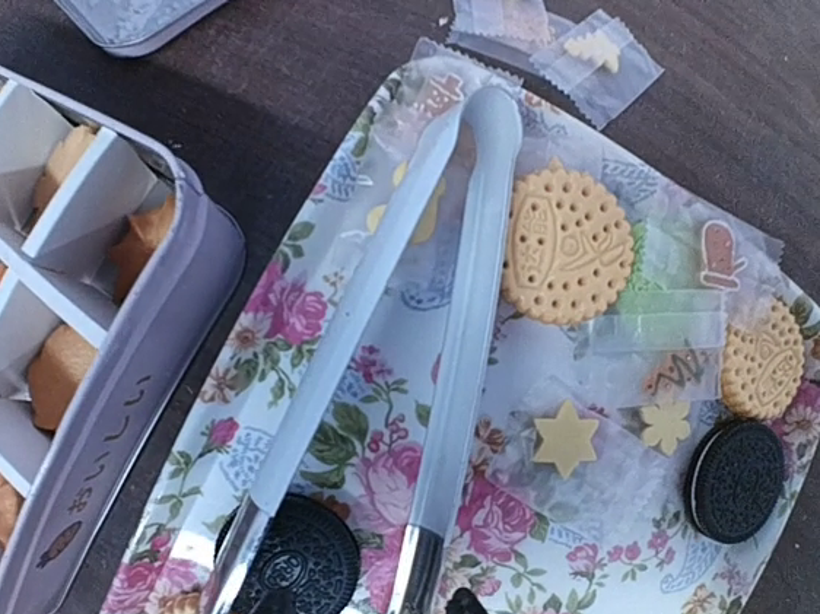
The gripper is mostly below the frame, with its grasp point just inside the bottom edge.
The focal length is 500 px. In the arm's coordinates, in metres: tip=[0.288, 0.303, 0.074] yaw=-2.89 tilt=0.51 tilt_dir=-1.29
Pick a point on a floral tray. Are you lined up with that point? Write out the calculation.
Floral tray: pixel (626, 608)
Where the gripper would land: (371, 534)
Offset right in the picture ≈ 0.093 m
Offset up in the picture ≈ -0.039 m
Picture right, in the arm's axes = (cos(yaw), sin(yaw)) = (cos(-2.89), sin(-2.89)) = (-0.969, -0.249)
Picture up, in the arm's axes = (-sin(yaw), cos(yaw)) = (0.249, -0.969)
Move = offset right * picture right + offset up * picture up = 0.093 * (-0.969, -0.249) + (-0.039) * (0.249, -0.969) = (-0.100, 0.015) m
Goal = tip + move = (0.288, 0.303) + (-0.100, 0.015) = (0.188, 0.318) m
Length of the move = sqrt((-0.100)^2 + 0.015^2) = 0.101 m
Lined up (within 0.02 m)? 0.101 >= 0.02, so no
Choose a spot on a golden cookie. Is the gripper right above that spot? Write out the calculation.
Golden cookie: pixel (568, 251)
Where the gripper would land: (371, 534)
Offset right in the picture ≈ 0.061 m
Offset up in the picture ≈ 0.085 m
Picture right, in the arm's axes = (cos(yaw), sin(yaw)) = (cos(-2.89), sin(-2.89)) = (-0.969, -0.249)
Picture up, in the arm's axes = (-sin(yaw), cos(yaw)) = (0.249, -0.969)
Move = offset right * picture right + offset up * picture up = 0.061 * (-0.969, -0.249) + 0.085 * (0.249, -0.969) = (-0.038, -0.098) m
Goal = tip + move = (0.288, 0.303) + (-0.038, -0.098) = (0.250, 0.205) m
Length of the move = sqrt((-0.038)^2 + (-0.098)^2) = 0.105 m
Lined up (within 0.02 m)? 0.105 >= 0.02, so no
